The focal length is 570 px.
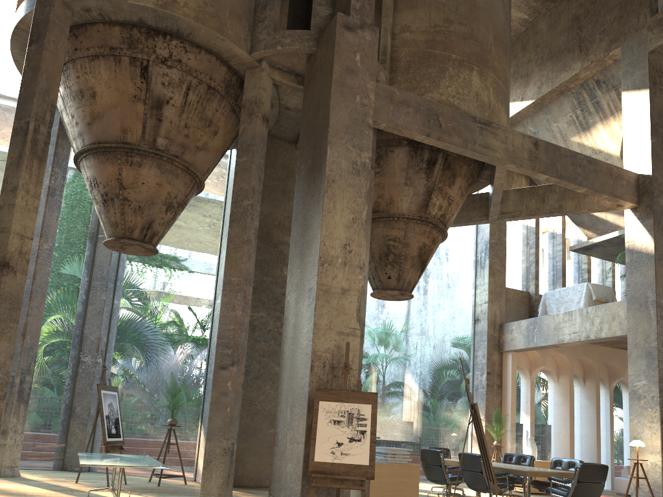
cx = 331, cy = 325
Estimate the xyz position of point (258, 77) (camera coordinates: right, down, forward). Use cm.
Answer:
(-109, -369, 847)

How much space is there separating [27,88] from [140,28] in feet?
5.75

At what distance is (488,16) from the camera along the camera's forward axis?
1002 centimetres

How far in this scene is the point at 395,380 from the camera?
5441 centimetres

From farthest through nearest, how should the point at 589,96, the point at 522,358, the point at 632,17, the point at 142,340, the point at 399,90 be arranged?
the point at 142,340 > the point at 522,358 > the point at 589,96 > the point at 632,17 > the point at 399,90

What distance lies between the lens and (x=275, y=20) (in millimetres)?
8217

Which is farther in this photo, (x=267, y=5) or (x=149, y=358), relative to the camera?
(x=149, y=358)

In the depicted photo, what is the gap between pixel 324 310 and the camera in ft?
22.3

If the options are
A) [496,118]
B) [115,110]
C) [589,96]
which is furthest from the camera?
[589,96]

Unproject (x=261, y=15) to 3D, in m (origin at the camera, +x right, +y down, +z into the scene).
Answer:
(-1.01, -4.52, 8.29)

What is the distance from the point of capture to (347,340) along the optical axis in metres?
6.87

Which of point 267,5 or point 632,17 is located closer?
point 267,5

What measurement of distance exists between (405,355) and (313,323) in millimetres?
50266

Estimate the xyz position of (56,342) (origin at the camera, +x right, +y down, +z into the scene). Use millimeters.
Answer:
(-19620, 1232, 40618)

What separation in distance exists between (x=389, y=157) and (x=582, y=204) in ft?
14.0

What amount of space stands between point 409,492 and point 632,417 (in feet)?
17.7

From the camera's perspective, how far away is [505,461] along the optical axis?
10865 mm

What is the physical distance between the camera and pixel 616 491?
14.0 m

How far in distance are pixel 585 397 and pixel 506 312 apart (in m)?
3.37

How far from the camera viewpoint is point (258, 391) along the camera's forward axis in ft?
33.8

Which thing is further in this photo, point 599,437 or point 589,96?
point 599,437

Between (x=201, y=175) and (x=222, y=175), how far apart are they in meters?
41.8

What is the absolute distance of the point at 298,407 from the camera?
6.79 m
